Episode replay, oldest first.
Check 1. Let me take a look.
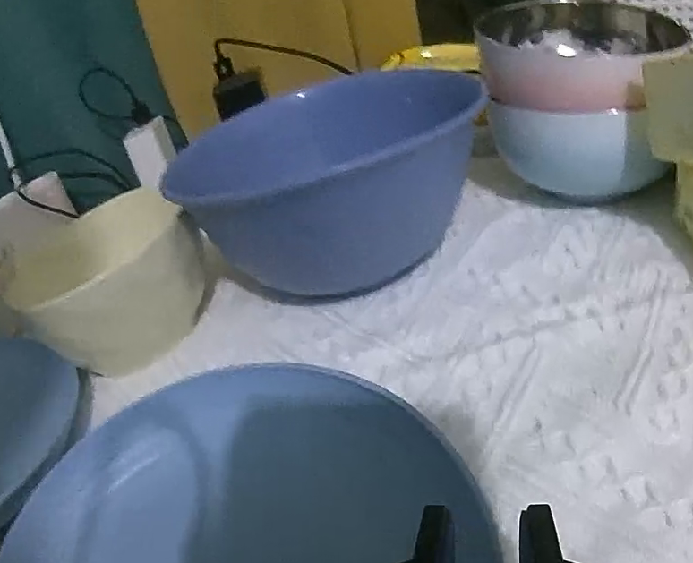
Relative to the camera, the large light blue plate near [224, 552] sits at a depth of 7 inches.
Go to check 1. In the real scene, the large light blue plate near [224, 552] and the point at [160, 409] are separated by 3 inches, point to point.
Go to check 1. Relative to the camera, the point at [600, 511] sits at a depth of 6 inches.
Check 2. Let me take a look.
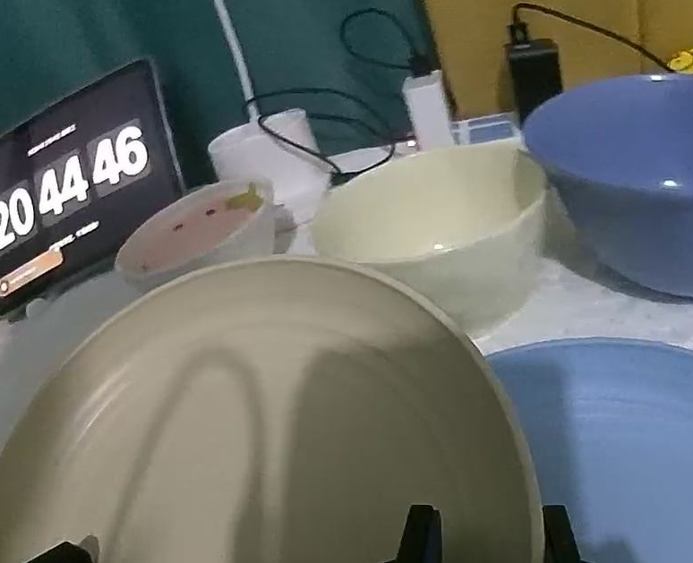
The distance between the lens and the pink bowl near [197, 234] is 17 inches.
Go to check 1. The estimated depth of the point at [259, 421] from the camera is 8 inches.
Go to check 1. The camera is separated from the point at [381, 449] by 7 inches.
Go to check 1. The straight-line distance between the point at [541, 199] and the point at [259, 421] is 8 inches.
